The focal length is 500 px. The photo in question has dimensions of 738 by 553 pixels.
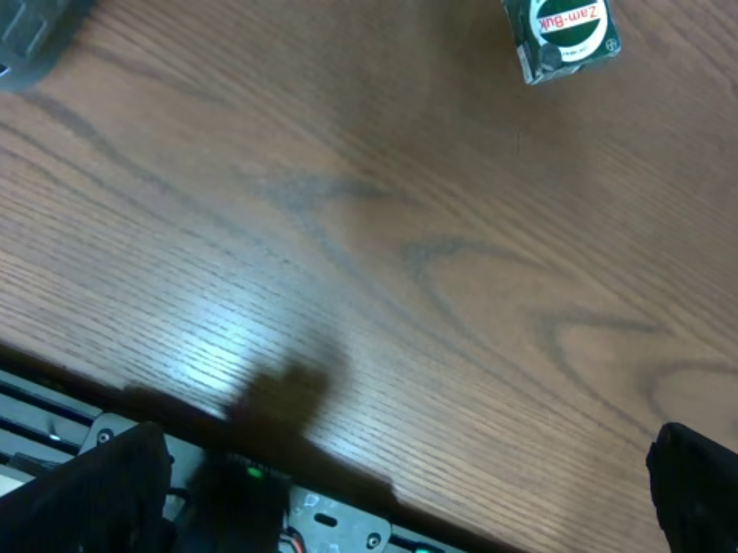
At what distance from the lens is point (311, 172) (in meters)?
0.338

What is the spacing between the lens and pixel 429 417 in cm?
35.8

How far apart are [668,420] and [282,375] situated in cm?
29.9

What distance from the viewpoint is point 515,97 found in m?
0.345

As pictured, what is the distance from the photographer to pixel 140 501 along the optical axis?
89 mm

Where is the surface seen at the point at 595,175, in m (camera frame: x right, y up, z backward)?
(0.166, 0.074, -0.354)

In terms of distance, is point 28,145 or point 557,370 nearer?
point 28,145

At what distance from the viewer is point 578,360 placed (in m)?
0.365

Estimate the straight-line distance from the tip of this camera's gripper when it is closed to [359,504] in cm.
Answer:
26.9

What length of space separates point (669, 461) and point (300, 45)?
0.323 meters

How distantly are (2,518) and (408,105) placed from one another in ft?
1.051

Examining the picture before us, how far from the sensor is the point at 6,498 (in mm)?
69

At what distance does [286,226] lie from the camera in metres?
0.339

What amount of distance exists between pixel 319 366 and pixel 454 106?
20.3 centimetres

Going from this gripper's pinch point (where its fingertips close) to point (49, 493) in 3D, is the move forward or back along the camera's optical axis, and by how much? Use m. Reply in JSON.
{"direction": "back", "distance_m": 0.025}

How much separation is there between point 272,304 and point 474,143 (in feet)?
0.584

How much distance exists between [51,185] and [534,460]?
381mm

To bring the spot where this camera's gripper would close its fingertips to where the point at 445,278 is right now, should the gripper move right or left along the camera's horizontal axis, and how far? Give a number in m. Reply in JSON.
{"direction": "right", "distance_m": 0.048}

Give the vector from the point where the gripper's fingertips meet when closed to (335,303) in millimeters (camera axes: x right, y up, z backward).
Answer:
(-28, 15, -251)

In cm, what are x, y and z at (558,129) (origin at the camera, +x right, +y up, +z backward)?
(13.7, 10.6, -34.9)

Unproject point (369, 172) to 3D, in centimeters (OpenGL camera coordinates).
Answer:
(0.1, 7.0, -34.1)

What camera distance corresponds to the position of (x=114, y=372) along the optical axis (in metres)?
0.338

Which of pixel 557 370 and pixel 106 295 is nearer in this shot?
pixel 106 295

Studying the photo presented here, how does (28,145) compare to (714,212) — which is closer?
(28,145)

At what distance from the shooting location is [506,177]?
34.9 cm
